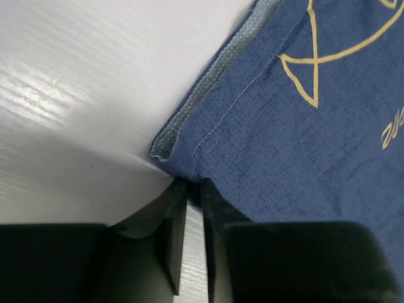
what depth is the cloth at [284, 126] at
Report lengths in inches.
Estimated at 6.7 inches.
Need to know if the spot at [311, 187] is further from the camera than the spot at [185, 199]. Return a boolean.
true
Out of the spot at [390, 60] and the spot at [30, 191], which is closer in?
Should be the spot at [30, 191].
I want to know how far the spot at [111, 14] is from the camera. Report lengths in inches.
The camera is 5.1 inches from the spot at [111, 14].
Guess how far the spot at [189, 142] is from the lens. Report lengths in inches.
I'd say 5.7 inches.
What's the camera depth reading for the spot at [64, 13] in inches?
Estimated at 4.7 inches.
